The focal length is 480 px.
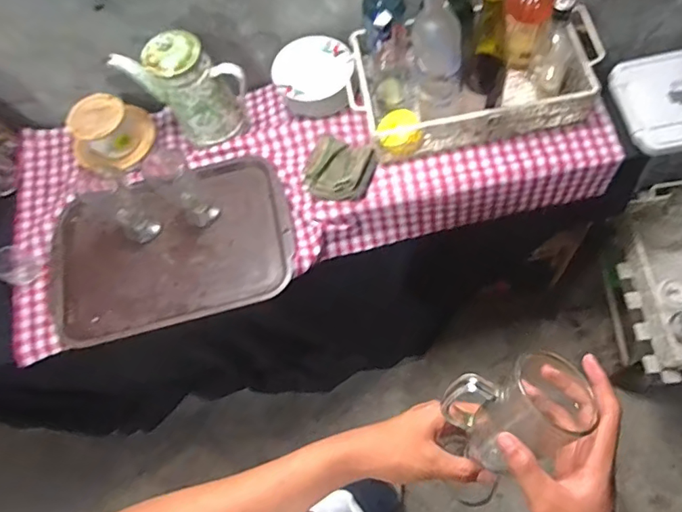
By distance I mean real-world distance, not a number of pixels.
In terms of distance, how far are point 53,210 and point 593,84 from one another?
104.8 centimetres

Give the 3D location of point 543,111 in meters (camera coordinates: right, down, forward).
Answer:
(0.374, -0.264, 0.852)

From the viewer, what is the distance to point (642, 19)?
1028 mm

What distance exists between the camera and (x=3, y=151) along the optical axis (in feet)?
3.571

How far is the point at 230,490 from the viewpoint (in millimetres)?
414

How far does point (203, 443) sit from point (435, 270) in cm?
87.1

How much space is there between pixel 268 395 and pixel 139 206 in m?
0.808

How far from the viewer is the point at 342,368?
159.5 cm

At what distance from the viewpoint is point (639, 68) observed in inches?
41.95

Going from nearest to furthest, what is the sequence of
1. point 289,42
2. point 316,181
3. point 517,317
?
point 316,181 → point 289,42 → point 517,317

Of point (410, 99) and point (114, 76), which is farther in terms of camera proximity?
point (114, 76)

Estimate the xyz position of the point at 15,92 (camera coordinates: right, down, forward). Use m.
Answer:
(-0.596, -0.302, 1.010)

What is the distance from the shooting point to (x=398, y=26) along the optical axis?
84.2 centimetres

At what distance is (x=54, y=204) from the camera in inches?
41.36

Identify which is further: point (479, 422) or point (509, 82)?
point (509, 82)

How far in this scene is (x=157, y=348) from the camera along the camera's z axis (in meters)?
1.533

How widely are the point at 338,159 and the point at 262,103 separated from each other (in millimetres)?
260

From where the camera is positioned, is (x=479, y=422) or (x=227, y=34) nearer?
(x=479, y=422)

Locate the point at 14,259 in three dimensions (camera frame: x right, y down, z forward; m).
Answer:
(-0.573, 0.008, 0.958)

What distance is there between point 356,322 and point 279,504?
119.7cm

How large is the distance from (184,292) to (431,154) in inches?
20.13

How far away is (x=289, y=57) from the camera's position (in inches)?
38.52

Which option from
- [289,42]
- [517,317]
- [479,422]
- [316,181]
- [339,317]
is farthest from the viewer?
[339,317]
